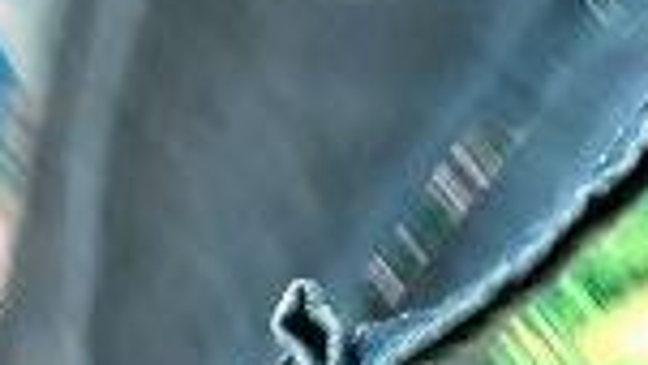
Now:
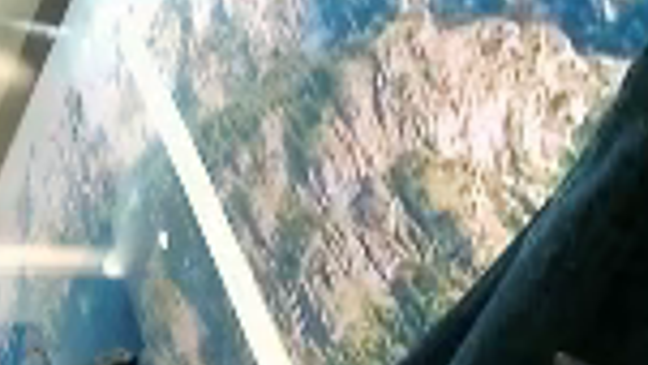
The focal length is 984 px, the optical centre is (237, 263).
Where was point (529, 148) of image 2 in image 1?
out of view
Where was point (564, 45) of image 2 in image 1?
out of view
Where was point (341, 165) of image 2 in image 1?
out of view
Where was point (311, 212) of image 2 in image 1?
out of view
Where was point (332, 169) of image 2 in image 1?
out of view
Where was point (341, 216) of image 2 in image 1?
out of view
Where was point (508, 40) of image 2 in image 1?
out of view
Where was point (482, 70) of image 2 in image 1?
out of view
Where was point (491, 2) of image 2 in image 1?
out of view
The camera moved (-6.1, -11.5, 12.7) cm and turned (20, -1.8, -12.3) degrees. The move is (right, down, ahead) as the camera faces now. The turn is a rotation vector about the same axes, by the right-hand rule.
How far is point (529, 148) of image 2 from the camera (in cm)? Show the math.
Same point in image 1: out of view, so can't triangulate
Depth by eye: about 37.2 cm
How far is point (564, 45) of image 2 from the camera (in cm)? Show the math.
Same point in image 1: out of view, so can't triangulate
Depth by eye: about 36.2 cm
